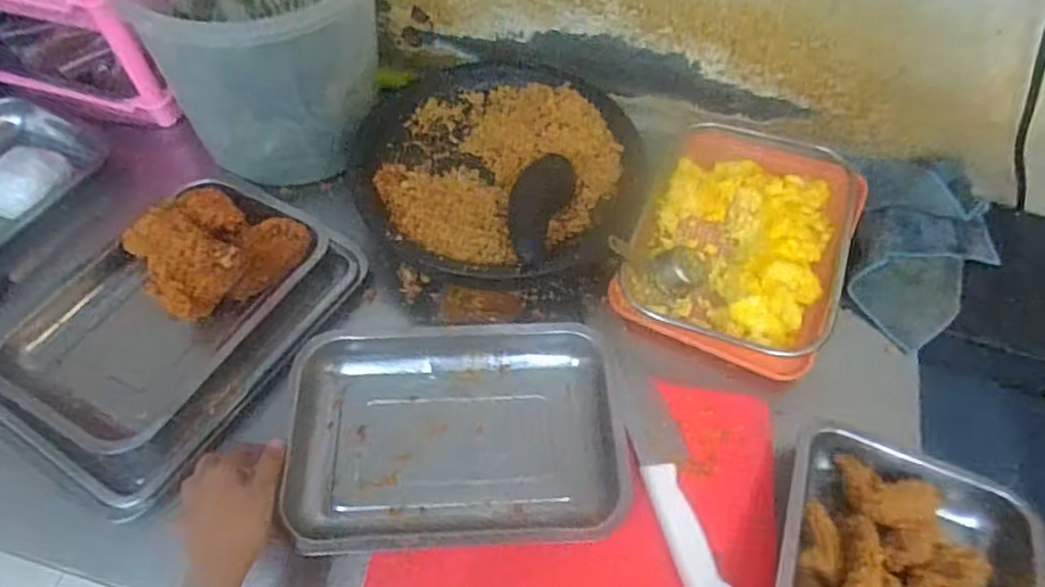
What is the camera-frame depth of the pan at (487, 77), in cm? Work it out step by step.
Opposite edges: (348, 172), (644, 172)
Real size across the view ≈ 34.8 cm
Apparent size = 644 - 348 = 296 px
Focal length ≈ 650 px
Depth = focal length · real size / apparent size = 650 · 34.8 / 296 = 76.4 cm
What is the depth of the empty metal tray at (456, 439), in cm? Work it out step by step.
Opposite edges: (286, 446), (623, 426)
Real size across the view ≈ 31.7 cm
Apparent size = √((623 - 286)² + (446 - 426)²) = 338 px
Depth = focal length · real size / apparent size = 650 · 31.7 / 338 = 61.0 cm
